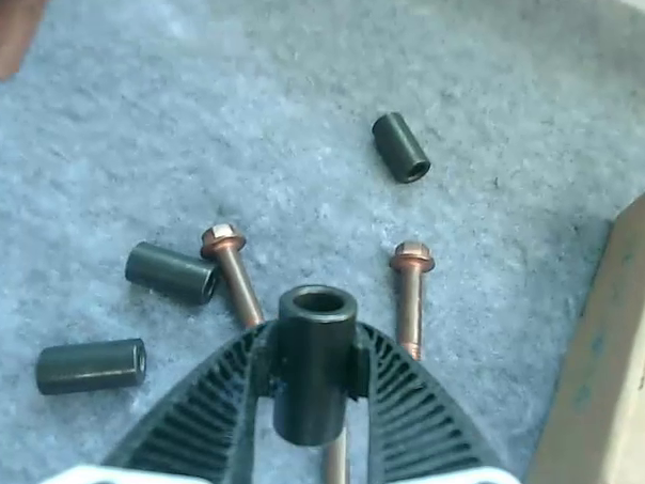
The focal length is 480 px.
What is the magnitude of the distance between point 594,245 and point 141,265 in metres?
0.217

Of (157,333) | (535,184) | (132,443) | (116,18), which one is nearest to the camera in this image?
(132,443)

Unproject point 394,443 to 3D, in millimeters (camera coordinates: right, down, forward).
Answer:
(13, 35, 83)

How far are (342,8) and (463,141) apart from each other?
0.404ft

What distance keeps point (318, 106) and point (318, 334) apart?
18.8cm

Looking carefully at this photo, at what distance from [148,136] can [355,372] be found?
185 mm

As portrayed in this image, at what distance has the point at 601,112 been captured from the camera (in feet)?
0.951

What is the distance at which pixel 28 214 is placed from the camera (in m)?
0.220

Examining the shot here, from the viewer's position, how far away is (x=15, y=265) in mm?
208

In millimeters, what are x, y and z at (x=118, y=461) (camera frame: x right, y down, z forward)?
(-32, 35, 77)

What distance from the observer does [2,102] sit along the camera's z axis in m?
0.248

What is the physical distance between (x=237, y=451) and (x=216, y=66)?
0.238 m

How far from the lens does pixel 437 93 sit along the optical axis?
0.283 metres

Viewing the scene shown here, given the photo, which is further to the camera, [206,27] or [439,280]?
[206,27]

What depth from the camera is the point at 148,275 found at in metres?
0.199

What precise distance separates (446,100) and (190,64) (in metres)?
0.148

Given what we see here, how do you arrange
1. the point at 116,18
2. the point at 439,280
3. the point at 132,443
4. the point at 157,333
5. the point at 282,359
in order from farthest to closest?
the point at 116,18
the point at 439,280
the point at 157,333
the point at 282,359
the point at 132,443

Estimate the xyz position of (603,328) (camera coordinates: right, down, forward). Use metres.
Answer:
(0.114, 0.035, 0.192)

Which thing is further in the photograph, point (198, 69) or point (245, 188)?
point (198, 69)

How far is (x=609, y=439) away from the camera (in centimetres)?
14.6

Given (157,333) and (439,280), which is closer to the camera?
(157,333)

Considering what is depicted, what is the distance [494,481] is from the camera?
0.073 metres

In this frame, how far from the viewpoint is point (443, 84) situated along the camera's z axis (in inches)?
11.29
